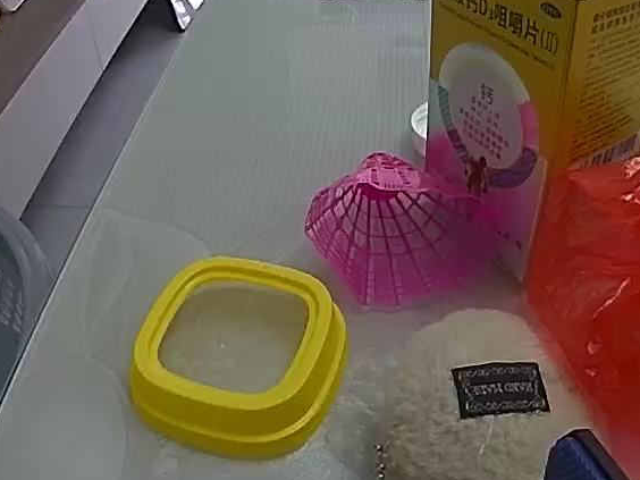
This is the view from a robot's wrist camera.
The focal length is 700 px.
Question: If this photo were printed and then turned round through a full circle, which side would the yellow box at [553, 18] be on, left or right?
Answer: right

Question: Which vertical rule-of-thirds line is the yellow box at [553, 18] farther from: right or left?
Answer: left

